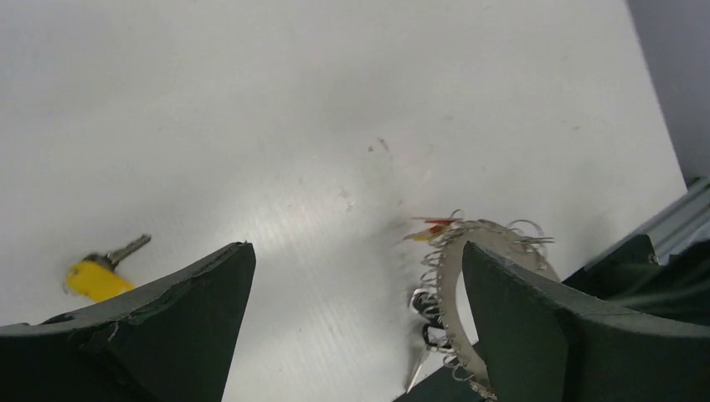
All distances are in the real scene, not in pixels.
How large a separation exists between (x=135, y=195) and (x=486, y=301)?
0.271 metres

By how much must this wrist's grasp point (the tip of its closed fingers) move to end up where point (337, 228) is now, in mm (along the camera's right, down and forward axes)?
(-19, 3, 189)

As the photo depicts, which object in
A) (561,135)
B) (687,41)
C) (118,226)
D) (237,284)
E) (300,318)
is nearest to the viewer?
(237,284)

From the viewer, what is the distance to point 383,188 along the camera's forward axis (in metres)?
0.359

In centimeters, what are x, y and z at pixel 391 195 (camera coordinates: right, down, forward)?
(3.1, -0.9, 36.2)

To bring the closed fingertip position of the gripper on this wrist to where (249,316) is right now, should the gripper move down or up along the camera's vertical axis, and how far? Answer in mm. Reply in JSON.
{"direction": "down", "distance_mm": 74}

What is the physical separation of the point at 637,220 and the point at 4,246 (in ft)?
2.226

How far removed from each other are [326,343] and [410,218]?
14.4 centimetres

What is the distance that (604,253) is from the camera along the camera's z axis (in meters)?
0.470

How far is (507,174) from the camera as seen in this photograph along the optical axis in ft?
1.381

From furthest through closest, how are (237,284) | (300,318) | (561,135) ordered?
(561,135), (300,318), (237,284)

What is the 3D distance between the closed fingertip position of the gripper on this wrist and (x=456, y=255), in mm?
164

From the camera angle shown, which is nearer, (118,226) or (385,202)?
(118,226)

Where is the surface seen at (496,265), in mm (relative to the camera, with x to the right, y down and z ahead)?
(43, 19, 113)

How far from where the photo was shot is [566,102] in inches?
18.34

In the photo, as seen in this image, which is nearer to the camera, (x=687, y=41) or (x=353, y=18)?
(x=353, y=18)

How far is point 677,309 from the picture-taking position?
1.200ft

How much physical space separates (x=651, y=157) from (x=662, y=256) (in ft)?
0.467

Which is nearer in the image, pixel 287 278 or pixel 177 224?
pixel 177 224

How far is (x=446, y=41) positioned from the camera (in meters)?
0.401

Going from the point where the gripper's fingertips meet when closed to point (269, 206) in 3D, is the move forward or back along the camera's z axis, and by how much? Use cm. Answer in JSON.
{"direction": "forward", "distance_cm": 16.7}

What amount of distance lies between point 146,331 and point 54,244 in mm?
252

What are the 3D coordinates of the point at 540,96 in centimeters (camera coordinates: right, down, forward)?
(22.5, -13.5, 44.9)

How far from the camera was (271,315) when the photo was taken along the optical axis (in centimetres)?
30.9

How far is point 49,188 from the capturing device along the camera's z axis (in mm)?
260

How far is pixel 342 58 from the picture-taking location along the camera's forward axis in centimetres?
35.4

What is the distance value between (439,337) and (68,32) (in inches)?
16.14
